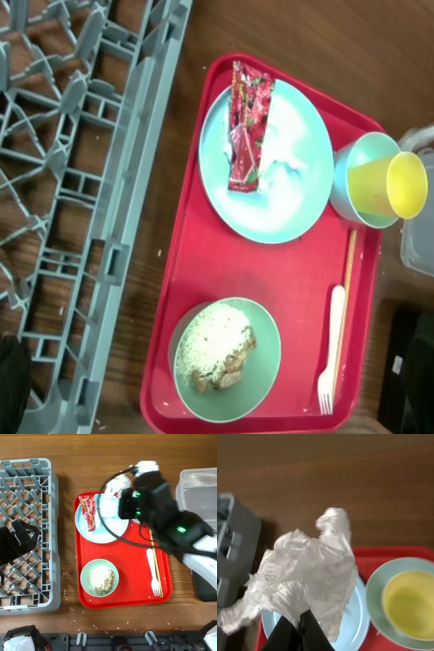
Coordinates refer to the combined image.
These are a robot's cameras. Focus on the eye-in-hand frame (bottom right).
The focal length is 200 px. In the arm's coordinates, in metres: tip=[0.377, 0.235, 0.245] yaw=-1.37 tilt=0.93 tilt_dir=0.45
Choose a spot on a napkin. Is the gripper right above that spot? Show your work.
Napkin: pixel (308, 571)
Where the gripper would land: (348, 633)
Offset right in the picture ≈ 0.002 m
Offset up in the picture ≈ 0.027 m
Picture right, in the arm's axes = (cos(yaw), sin(yaw)) = (cos(-1.37), sin(-1.37)) = (0.199, -0.980)
Picture up, in the arm's axes = (-sin(yaw), cos(yaw)) = (0.980, 0.199)
Move = offset right * picture right + offset up * picture up = 0.002 * (0.199, -0.980) + 0.027 * (0.980, 0.199) = (0.027, 0.003) m
Goal = tip + move = (0.377, 0.235) + (0.027, 0.003) = (0.404, 0.238) m
Distance to move = sqrt(0.027^2 + 0.003^2) = 0.027 m
Lined up (within 0.02 m)? 0.027 >= 0.02, so no
